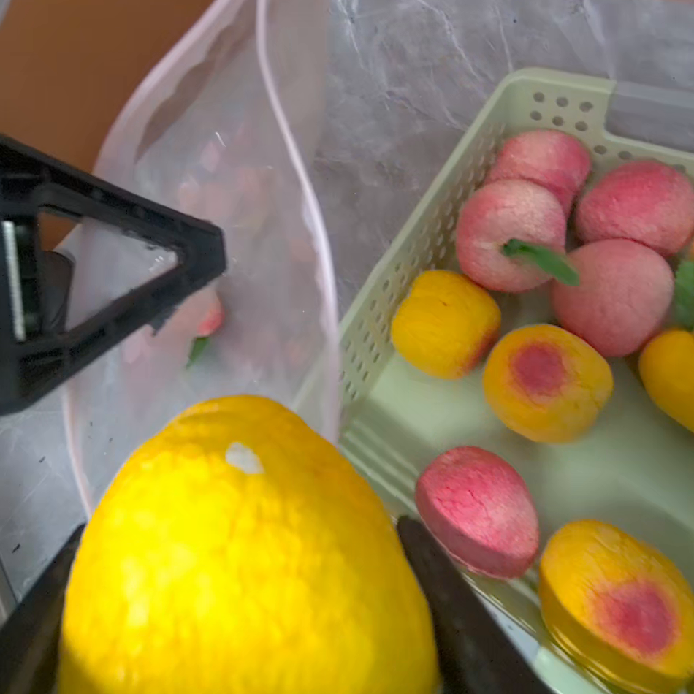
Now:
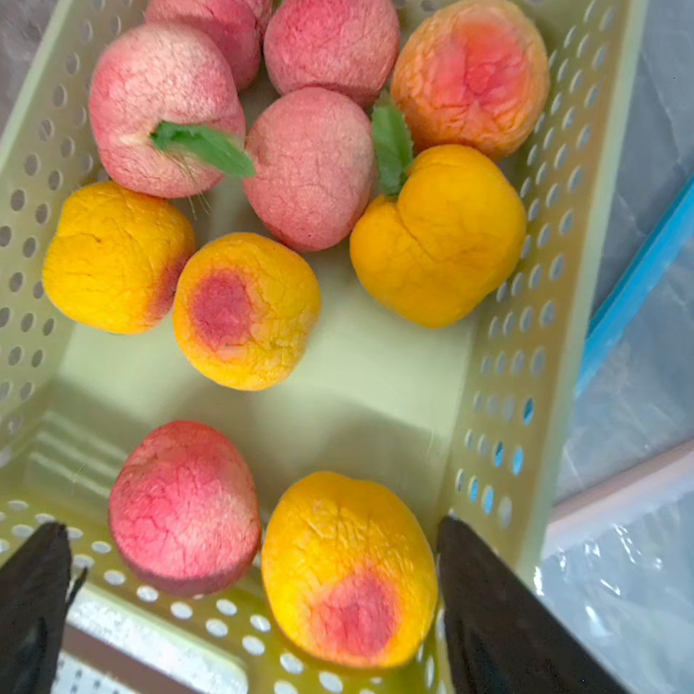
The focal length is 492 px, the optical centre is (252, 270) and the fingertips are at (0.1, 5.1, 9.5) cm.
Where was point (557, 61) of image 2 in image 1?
out of view
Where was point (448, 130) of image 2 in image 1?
out of view
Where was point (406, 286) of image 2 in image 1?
out of view
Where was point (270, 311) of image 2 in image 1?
[578, 379]
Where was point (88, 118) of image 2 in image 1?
[446, 228]
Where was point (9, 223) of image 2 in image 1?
[390, 278]
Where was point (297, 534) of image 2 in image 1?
[585, 543]
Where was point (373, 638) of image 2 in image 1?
[651, 638]
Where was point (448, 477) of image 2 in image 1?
out of view
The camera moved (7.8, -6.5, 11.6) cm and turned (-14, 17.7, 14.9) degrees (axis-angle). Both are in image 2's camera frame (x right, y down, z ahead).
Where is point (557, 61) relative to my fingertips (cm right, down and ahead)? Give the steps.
In image 1: out of view, so can't triangulate
Depth ≈ 21.4 cm
Right of the camera ≈ 13.3 cm
Down from the camera ≈ -8.4 cm
Offset = (right, down, depth) − fingertips = (13.3, -8.4, 21.4) − (0.1, 5.1, 9.5) = (13.2, -13.5, 11.9) cm
Is that point where the fingertips would close? no
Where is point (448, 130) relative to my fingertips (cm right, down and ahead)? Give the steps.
In image 1: out of view, so can't triangulate
Depth ≈ 20.1 cm
Right of the camera ≈ 8.0 cm
Down from the camera ≈ -5.3 cm
Offset = (right, down, depth) − fingertips = (8.0, -5.3, 20.1) − (0.1, 5.1, 9.5) = (7.9, -10.4, 10.6) cm
Is that point where the fingertips would close? no
